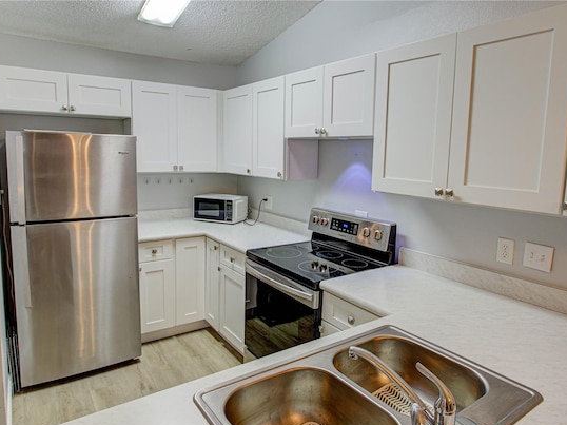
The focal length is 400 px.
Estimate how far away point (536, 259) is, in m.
1.77
